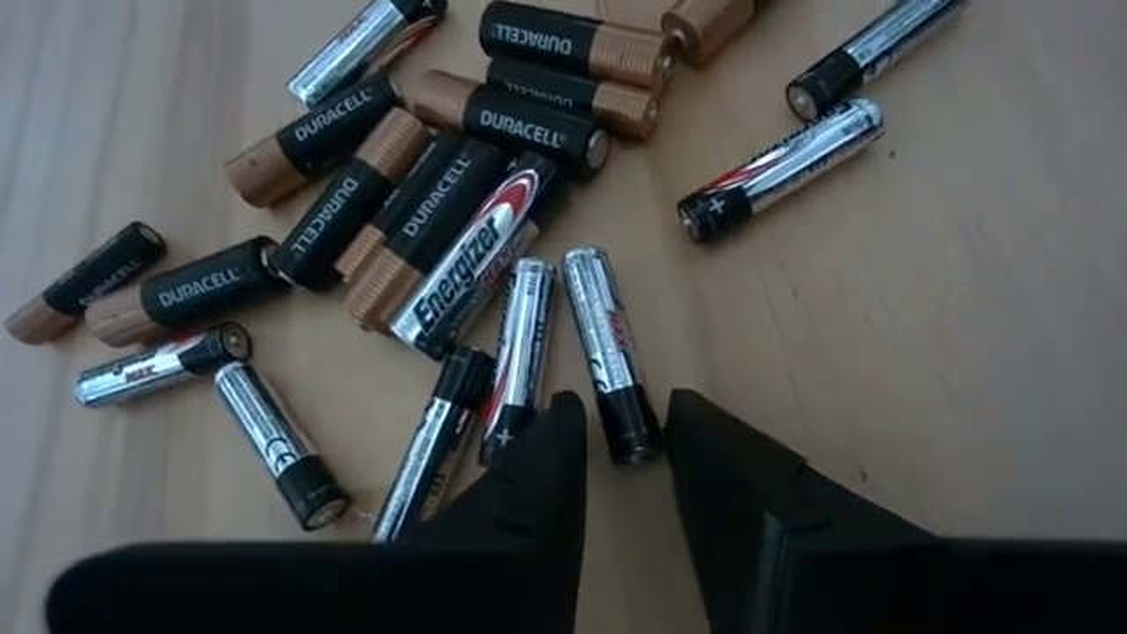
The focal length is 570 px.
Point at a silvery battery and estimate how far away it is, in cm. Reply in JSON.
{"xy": [162, 367], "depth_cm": 13.4}
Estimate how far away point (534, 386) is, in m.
0.12
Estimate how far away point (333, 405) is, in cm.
12.8
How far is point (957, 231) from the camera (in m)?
0.11
